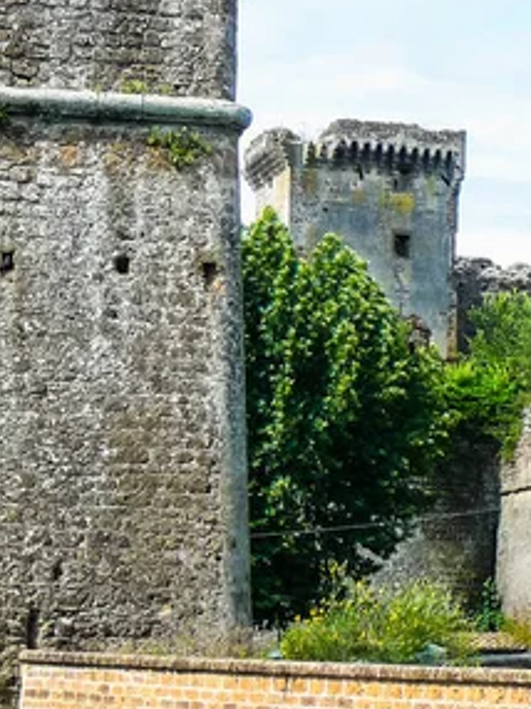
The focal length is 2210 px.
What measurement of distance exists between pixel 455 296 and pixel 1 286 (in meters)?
39.3

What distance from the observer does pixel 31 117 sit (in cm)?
1882

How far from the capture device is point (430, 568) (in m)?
46.0

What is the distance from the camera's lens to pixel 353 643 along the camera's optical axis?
1857cm

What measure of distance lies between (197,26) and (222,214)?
64.0 inches

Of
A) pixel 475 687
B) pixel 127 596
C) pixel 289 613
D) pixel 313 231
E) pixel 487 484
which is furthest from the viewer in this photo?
pixel 313 231

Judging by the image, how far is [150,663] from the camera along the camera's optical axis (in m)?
16.3

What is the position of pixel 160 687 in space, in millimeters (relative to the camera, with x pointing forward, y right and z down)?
(16221, -774, 2449)

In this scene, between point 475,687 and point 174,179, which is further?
point 174,179

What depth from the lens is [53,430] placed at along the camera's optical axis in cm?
1848

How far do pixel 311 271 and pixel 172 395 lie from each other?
55.4 feet

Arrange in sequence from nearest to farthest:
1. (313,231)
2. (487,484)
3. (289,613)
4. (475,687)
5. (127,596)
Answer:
1. (475,687)
2. (127,596)
3. (289,613)
4. (487,484)
5. (313,231)

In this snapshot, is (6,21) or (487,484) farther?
(487,484)

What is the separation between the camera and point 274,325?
33840 millimetres

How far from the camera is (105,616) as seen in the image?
18.3 m

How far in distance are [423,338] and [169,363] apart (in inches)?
1438

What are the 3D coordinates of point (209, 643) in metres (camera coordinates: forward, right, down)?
(18.08, -0.46, 2.37)

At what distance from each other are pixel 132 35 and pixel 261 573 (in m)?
13.8

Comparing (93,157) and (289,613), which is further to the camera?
(289,613)

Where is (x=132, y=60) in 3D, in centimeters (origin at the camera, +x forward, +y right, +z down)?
(1900, -113, -251)

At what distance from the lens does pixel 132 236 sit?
1886 cm

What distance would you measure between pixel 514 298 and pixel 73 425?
3892cm

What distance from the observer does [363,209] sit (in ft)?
189
